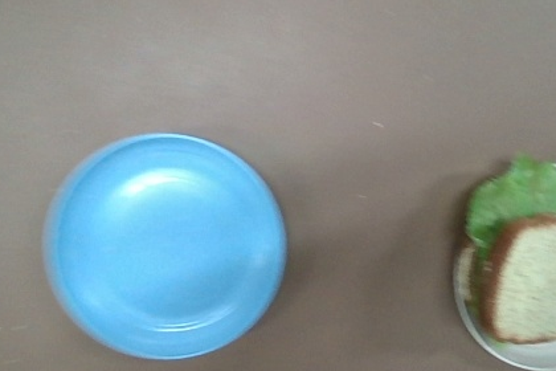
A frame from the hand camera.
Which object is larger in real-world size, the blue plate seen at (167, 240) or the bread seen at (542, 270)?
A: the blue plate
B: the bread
A
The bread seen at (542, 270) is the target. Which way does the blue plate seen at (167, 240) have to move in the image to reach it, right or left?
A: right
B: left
A
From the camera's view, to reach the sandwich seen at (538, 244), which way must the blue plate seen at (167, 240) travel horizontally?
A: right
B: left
A
